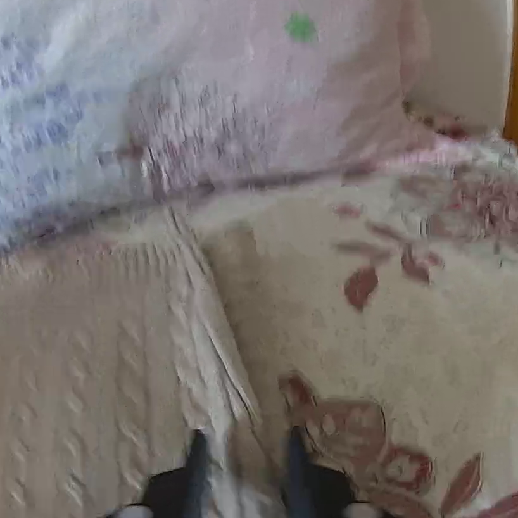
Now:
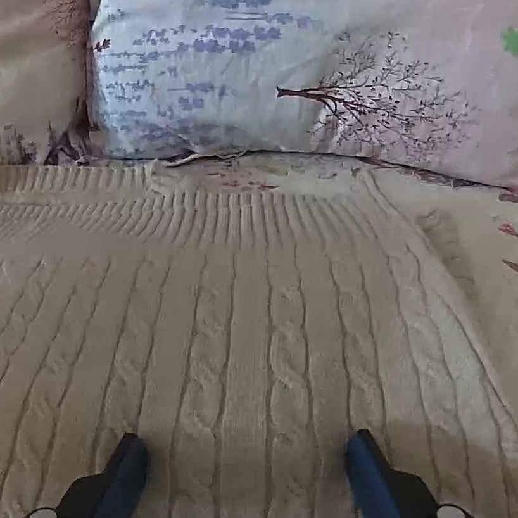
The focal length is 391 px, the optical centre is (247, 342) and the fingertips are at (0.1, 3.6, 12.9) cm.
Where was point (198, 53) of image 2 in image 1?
[28, 149]
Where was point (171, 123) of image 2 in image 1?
[27, 213]
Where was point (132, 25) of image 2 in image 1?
out of view
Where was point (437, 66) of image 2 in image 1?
[227, 84]
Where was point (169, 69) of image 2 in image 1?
[12, 168]
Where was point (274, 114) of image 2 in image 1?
[104, 179]
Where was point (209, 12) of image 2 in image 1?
[26, 112]
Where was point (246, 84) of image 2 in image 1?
[71, 162]
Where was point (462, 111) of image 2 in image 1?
[265, 114]
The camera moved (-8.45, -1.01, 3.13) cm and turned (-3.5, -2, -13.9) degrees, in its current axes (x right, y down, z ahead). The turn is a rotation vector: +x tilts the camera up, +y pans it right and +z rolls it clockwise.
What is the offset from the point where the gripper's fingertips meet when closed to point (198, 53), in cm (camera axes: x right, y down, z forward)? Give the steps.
In image 1: (28, 149)
Lens distortion: too large to triangulate
Estimated depth ≈ 19.9 cm
Right of the camera ≈ -3.2 cm
Down from the camera ≈ -18.6 cm
Offset = (right, down, depth) − fingertips = (-3.2, -18.6, 19.9) − (0.1, 3.6, 12.9) = (-3.3, -22.2, 7.0) cm
Between the fingers? no
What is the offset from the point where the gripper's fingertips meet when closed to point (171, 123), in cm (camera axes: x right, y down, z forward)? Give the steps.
In image 1: (27, 213)
Lens distortion: too large to triangulate
Estimated depth ≈ 23.3 cm
Right of the camera ≈ -5.2 cm
Down from the camera ≈ -14.9 cm
Offset = (right, down, depth) − fingertips = (-5.2, -14.9, 23.3) − (0.1, 3.6, 12.9) = (-5.3, -18.5, 10.4) cm
Between the fingers? no
